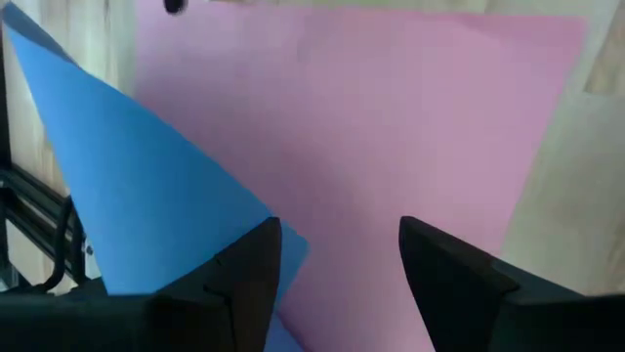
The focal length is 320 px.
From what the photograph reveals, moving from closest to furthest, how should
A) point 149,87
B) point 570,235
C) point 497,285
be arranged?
point 497,285 < point 570,235 < point 149,87

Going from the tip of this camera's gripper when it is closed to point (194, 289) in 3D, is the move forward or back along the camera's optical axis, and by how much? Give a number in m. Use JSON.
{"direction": "back", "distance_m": 0.051}

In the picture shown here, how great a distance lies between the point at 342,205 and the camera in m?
0.19

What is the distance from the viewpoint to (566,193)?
0.13 m

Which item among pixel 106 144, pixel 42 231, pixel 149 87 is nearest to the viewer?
pixel 106 144

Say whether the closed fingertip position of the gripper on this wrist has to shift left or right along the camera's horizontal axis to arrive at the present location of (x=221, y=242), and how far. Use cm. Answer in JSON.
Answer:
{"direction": "left", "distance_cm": 4.4}

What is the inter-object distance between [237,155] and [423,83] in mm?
132

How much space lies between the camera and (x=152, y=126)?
0.12 metres

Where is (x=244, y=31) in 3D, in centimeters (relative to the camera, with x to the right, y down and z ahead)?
(-4.6, -9.6, 20.7)

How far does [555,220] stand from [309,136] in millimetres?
129

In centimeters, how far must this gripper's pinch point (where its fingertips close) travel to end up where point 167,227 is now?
6.2

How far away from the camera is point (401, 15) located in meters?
0.15

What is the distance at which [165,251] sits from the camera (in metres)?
0.11

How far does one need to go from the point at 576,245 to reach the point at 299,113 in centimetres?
15.1

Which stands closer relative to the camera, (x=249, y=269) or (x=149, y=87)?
(x=249, y=269)

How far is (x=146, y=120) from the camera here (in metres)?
0.12

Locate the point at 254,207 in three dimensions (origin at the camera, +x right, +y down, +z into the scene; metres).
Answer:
(-0.022, 0.011, 0.118)

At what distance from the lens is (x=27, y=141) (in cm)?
41.7

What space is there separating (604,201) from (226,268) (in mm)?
146

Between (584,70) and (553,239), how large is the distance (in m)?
0.07

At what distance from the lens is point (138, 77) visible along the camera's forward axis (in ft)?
0.90

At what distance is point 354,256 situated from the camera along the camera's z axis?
0.19 meters

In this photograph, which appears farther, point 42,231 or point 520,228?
point 42,231

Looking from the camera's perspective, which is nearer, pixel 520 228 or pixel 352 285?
pixel 520 228

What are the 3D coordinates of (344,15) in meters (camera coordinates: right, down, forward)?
(0.016, -0.089, 0.170)

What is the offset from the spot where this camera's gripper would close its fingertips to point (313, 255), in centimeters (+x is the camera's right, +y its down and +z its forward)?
(-1.1, 3.0, 9.2)

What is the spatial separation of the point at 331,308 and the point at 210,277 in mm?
153
